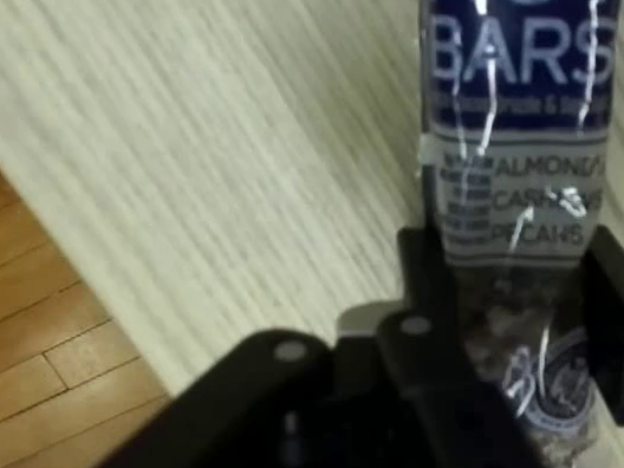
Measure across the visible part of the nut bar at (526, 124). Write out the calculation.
Physical size ≈ 3.2 cm
Edge pixels: (421, 124), (609, 124)
Apparent size = 609 − 421 = 188 px
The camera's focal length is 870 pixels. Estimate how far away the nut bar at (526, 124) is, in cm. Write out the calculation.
Distance = focal length × physical size / apparent size = 870 × 3.2 / 188 = 14.8 cm
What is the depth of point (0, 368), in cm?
106.3
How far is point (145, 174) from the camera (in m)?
0.191
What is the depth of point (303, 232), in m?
0.194
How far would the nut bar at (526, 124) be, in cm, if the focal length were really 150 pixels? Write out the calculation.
Distance = focal length × physical size / apparent size = 150 × 3.2 / 188 = 2.6 cm
